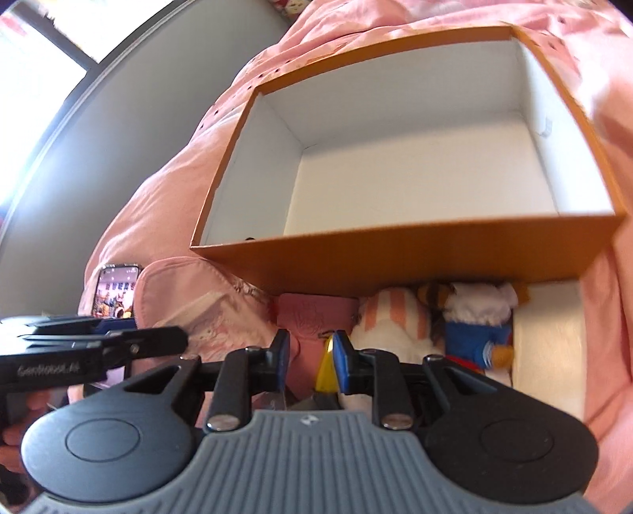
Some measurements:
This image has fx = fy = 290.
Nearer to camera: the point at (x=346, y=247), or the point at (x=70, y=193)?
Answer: point at (x=346, y=247)
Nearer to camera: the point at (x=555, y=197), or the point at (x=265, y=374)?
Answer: point at (x=265, y=374)
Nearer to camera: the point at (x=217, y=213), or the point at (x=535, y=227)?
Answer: point at (x=535, y=227)
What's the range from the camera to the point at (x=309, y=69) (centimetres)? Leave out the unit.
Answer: 27.3
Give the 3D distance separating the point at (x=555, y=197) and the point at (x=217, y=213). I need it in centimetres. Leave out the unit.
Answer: 30.3
